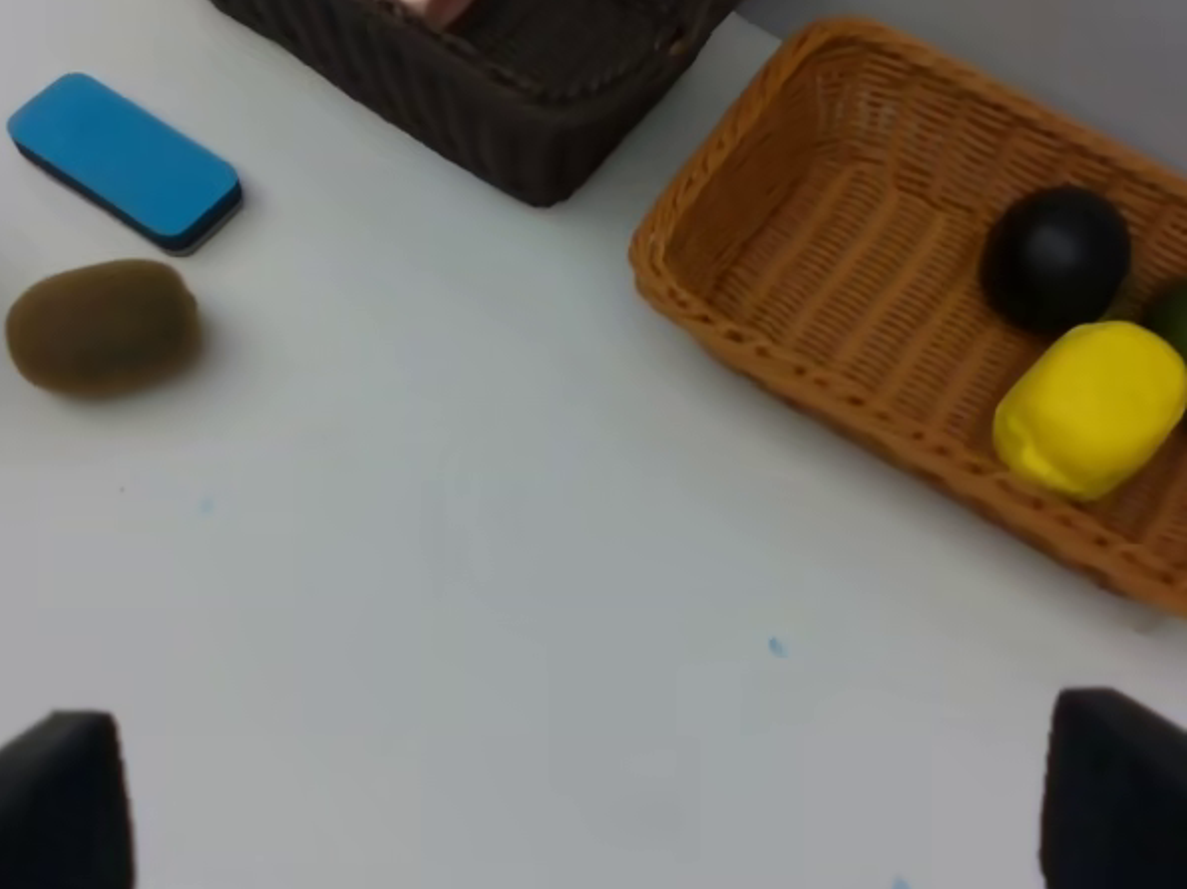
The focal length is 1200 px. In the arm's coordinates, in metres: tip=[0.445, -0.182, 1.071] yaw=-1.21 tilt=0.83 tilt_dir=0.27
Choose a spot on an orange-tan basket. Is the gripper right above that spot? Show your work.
Orange-tan basket: at (808, 369)
Spot straight below the gripper: below the picture
Offset right in the picture ≈ 0.130 m
Offset up in the picture ≈ 0.212 m
Picture right, in the arm's axes = (cos(yaw), sin(yaw)) = (cos(-1.21), sin(-1.21)) = (0.353, -0.936)
Picture up, in the arm's axes = (-sin(yaw), cos(yaw)) = (0.936, 0.353)
Move = offset right × picture right + offset up × picture up = 0.130 × (0.353, -0.936) + 0.212 × (0.936, 0.353) = (0.244, -0.047) m
Goal = tip + move = (0.445, -0.182) + (0.244, -0.047) = (0.689, -0.229) m
Distance to move = √(0.244² + (-0.047)²) = 0.248 m
Lined up (within 0.02 m)? 0.248 ≥ 0.02, so no
